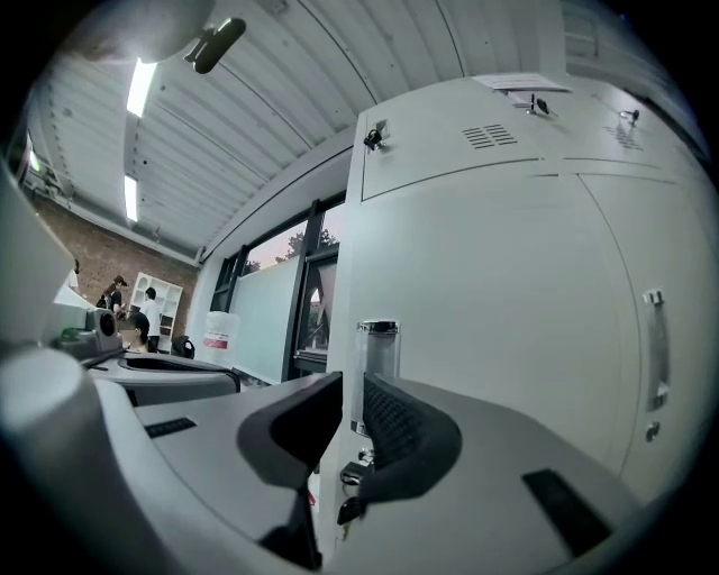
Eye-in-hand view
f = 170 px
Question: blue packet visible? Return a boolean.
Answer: False

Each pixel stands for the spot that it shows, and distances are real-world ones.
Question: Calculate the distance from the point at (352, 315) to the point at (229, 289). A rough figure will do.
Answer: Straight-line distance, the point at (352, 315) to the point at (229, 289): 275 cm.

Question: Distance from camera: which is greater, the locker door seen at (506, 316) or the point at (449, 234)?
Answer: As for the locker door seen at (506, 316) and the point at (449, 234), the farther away is the point at (449, 234).

